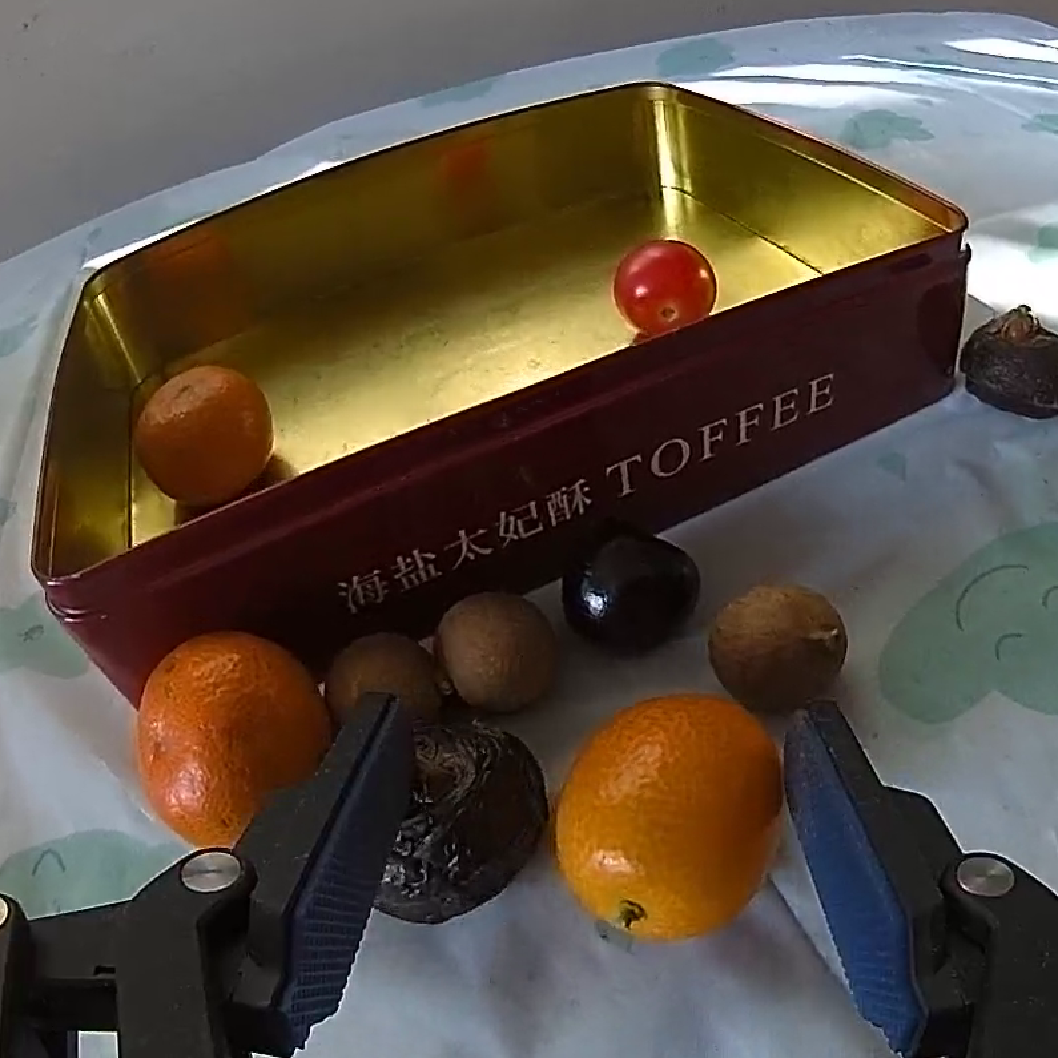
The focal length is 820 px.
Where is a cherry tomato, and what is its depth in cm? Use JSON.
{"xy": [662, 281], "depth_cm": 23.0}
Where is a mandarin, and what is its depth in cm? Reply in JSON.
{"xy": [670, 804], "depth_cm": 10.9}
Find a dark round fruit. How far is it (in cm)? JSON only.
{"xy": [477, 797], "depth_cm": 12.4}
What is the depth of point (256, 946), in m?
0.066
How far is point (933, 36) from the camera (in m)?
0.517
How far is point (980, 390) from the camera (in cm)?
20.2
